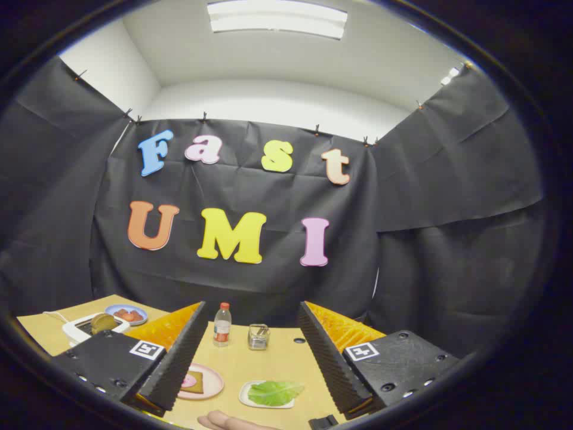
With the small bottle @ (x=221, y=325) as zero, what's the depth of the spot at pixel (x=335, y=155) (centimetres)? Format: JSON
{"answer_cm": 66.8}
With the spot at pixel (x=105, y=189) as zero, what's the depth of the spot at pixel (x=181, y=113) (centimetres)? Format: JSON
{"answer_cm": 37.4}
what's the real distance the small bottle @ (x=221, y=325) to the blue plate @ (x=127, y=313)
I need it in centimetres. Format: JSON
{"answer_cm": 46.1}
